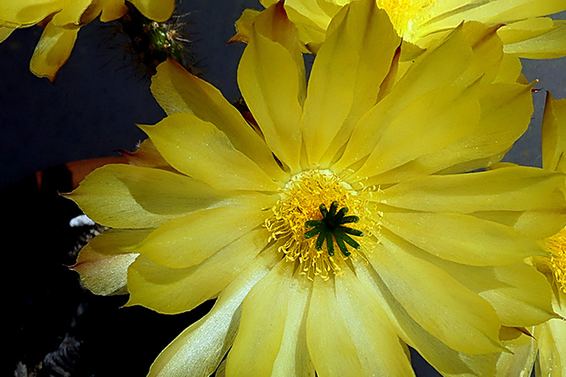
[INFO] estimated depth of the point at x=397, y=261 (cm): 19.1
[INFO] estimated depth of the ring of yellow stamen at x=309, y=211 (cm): 18.9
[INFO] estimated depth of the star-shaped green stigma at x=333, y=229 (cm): 18.0
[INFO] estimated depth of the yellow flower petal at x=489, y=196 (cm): 17.3
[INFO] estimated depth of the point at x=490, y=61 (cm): 16.2
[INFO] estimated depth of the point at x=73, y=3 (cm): 17.4
